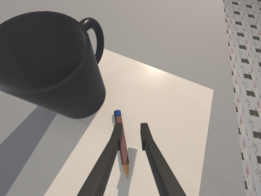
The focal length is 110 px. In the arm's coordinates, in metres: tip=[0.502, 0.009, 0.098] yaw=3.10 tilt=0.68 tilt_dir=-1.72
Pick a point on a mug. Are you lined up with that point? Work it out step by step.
Mug: pixel (51, 60)
Going straight down, the gripper lands at: (129, 129)
Gap right in the picture ≈ -0.099 m
Gap up in the picture ≈ 0.076 m
Picture right, in the arm's axes = (cos(yaw), sin(yaw)) = (cos(3.10), sin(3.10)) = (-0.999, 0.042)
Picture up, in the arm's axes = (-sin(yaw), cos(yaw)) = (-0.042, -0.999)
Move = gap right · picture right + gap up · picture up = -0.099 · (-0.999, 0.042) + 0.076 · (-0.042, -0.999) = (0.096, -0.080) m
Target = tip + move = (0.502, 0.009) + (0.096, -0.080) = (0.598, -0.071) m
Distance to move = √(0.096² + (-0.080)²) = 0.125 m
Lined up (within 0.02 m)? 0.125 ≥ 0.02, so no
